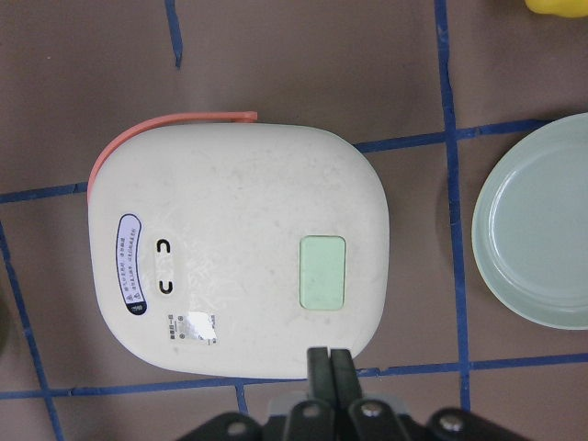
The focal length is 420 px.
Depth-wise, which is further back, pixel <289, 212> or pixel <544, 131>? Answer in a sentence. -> Of pixel <289, 212> and pixel <544, 131>, the more distant from the viewpoint is pixel <544, 131>.
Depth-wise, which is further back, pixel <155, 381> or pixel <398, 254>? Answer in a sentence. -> Of pixel <155, 381> and pixel <398, 254>, the more distant from the viewpoint is pixel <155, 381>.
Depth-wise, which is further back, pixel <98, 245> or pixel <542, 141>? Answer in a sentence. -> Of pixel <98, 245> and pixel <542, 141>, the more distant from the viewpoint is pixel <542, 141>.
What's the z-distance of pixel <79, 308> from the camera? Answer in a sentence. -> The range from the camera to pixel <79, 308> is 48.2 centimetres.
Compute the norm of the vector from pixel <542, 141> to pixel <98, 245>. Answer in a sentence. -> A string stretched from pixel <542, 141> to pixel <98, 245> would measure 36.7 centimetres.
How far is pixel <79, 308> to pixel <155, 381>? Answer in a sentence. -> The vector from pixel <79, 308> to pixel <155, 381> has a length of 12.1 centimetres.
